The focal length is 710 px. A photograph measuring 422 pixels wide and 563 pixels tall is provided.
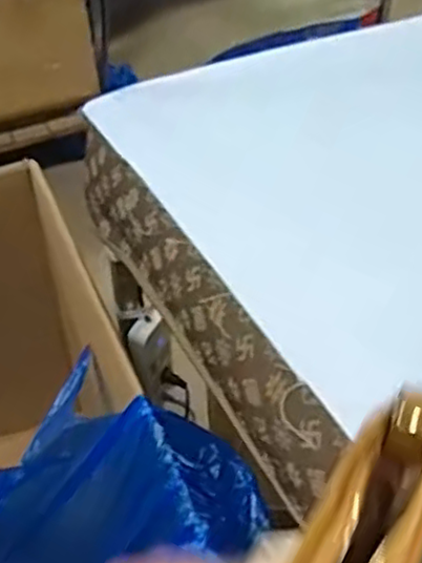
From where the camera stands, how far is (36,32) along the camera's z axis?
1.781 m

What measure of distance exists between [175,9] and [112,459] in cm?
199.9

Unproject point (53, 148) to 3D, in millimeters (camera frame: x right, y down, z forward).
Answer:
(-421, -346, 1895)

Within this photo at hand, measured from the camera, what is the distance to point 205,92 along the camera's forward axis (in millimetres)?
835

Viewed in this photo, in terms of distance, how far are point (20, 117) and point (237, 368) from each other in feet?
4.774

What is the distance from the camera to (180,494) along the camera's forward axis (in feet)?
2.020

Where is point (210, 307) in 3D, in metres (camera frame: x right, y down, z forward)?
(-0.002, 0.023, 0.594)

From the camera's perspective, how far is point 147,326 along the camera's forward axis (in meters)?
1.000

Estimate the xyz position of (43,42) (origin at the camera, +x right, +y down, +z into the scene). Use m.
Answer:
(-0.418, -0.583, 1.800)

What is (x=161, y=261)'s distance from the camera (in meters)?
0.673

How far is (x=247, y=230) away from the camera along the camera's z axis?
659 mm

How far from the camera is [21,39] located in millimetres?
1782

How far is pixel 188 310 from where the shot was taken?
631 millimetres

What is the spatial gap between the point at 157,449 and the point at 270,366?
0.180 metres

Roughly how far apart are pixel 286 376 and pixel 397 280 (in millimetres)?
151

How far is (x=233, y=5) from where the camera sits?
2437 mm
